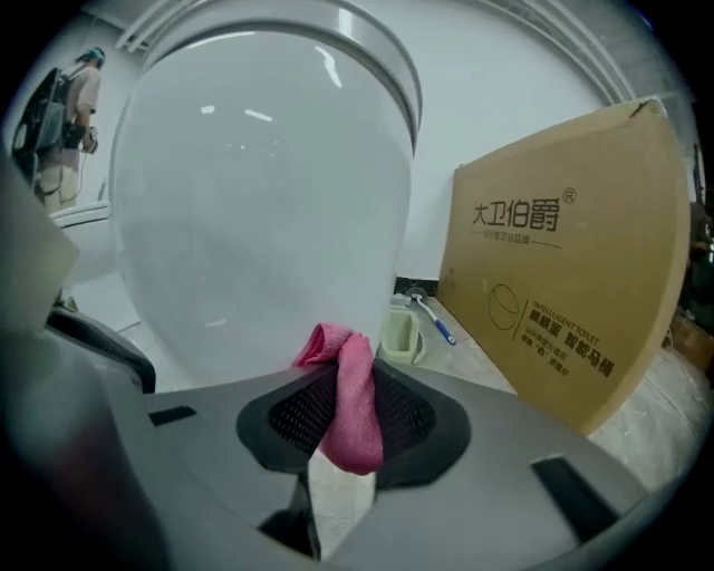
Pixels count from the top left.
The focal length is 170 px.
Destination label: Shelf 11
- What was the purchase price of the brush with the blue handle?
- The price of the brush cannot be determined from the photo.
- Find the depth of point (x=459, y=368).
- 38.5 centimetres
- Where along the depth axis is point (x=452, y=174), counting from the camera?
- 64.7 centimetres
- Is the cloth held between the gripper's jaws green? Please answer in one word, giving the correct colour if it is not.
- Pink.
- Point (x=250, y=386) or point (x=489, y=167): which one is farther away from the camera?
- point (x=489, y=167)
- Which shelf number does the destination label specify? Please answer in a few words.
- Shelf 11.
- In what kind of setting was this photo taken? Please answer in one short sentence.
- The photo was taken indoors, in a room with white walls and a pale floor.
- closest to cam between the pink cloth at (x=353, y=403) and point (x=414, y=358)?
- the pink cloth at (x=353, y=403)
